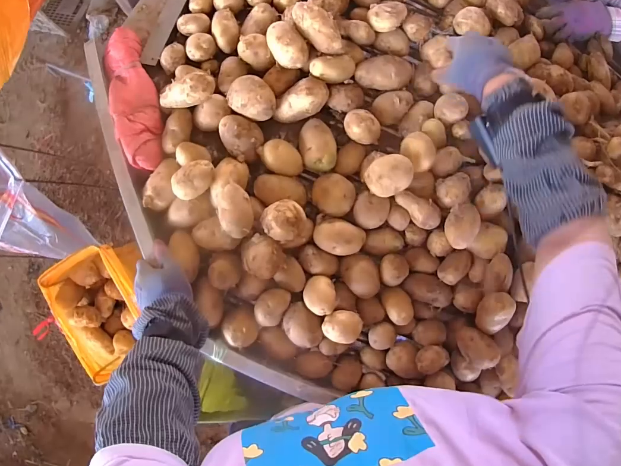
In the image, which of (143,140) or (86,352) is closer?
(143,140)

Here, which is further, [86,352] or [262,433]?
[86,352]

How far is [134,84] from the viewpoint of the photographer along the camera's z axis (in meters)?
0.53

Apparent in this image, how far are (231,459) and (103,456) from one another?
0.377 feet

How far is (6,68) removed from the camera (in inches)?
26.60

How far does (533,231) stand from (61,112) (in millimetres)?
1707

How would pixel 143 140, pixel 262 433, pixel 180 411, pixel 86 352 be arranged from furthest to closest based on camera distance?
pixel 86 352 → pixel 143 140 → pixel 180 411 → pixel 262 433

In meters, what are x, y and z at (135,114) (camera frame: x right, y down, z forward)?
(-0.282, -0.186, 0.519)

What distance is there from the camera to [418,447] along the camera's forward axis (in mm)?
248

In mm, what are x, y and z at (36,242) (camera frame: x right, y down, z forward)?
(-760, 49, 814)

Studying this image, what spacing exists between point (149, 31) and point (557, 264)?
0.74 metres

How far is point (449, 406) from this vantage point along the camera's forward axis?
0.924 feet

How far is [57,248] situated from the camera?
859mm

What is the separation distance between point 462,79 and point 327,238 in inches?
11.60

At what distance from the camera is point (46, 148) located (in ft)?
4.13

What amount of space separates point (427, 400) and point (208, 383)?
808 millimetres

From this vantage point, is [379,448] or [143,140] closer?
[379,448]

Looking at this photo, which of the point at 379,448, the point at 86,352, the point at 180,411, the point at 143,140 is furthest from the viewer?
the point at 86,352

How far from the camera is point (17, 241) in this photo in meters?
0.78

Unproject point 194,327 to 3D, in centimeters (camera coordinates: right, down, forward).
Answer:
(-15.1, 12.8, 45.6)

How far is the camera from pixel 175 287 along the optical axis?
49.1 cm

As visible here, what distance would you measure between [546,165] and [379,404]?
28.6 centimetres

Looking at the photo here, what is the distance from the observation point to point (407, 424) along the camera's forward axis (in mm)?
277
